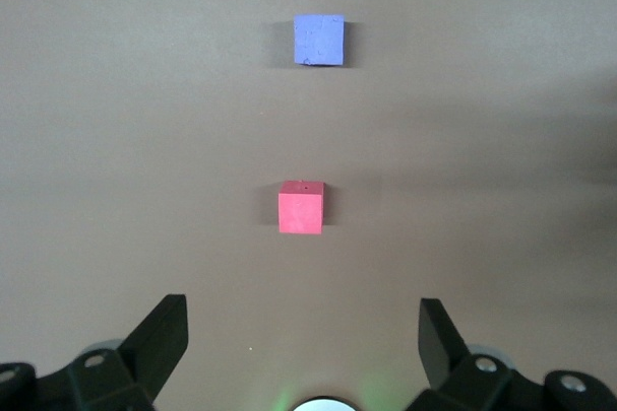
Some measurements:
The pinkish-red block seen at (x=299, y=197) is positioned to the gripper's left.
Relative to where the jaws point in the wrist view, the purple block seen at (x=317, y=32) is 8.1 inches up.
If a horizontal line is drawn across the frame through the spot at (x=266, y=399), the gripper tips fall above it.
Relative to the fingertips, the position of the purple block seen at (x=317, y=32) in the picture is higher.
